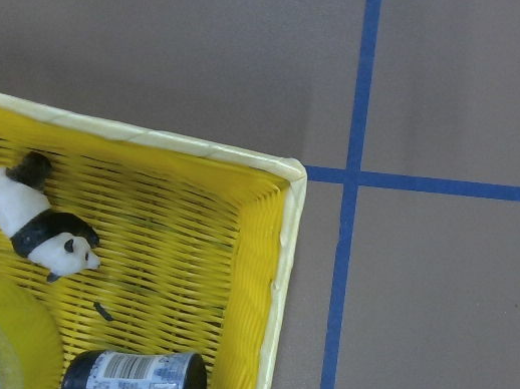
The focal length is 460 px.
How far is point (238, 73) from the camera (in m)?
0.313
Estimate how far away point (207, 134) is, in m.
0.317
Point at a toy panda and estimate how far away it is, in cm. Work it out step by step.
Location: (57, 241)
Opposite edges: (8, 168), (75, 272)
Size in pixels = √((75 − 8)² + (272 − 168)²) = 124 px
True size ≈ 7.5 cm
Distance from the camera = focal length × true size / size in pixels = 460 × 7.5 / 124 = 27.8 cm
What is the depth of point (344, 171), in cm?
31.8
